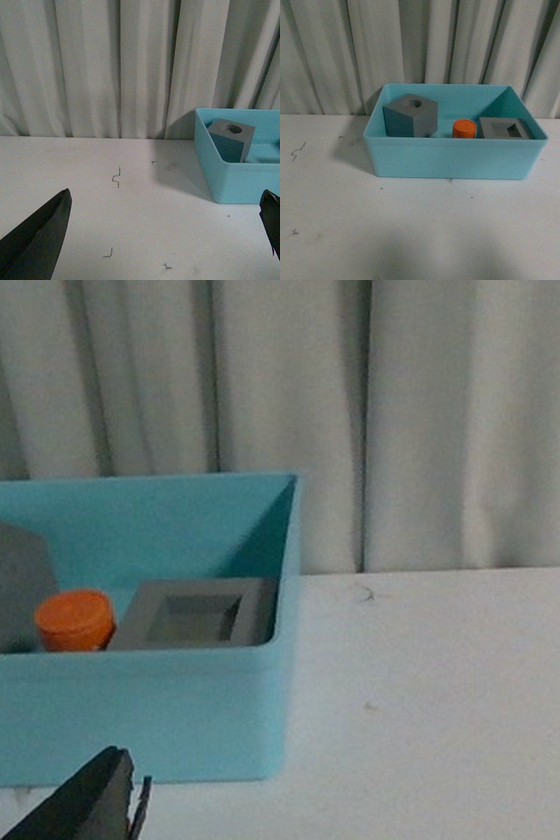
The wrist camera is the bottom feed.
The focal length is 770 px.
Given pixel 171,551 and the rectangular-hole cube seen at 192,614, the farther one from the lens is pixel 171,551.
The direct distance between the rectangular-hole cube seen at 192,614 and the cylinder seen at 71,620 works out to 7 centimeters.
The cylinder seen at 71,620 is at a depth of 46 centimeters.
As far as I can tell, pixel 121,392 is 57 centimeters from the camera.
Pixel 64,660 has a depth from the camera of 40 centimeters.
As far as I can tell, pixel 113,831 is 9 centimeters from the camera.
From where the picture was taken, pixel 2,526 is about 59 centimeters away.
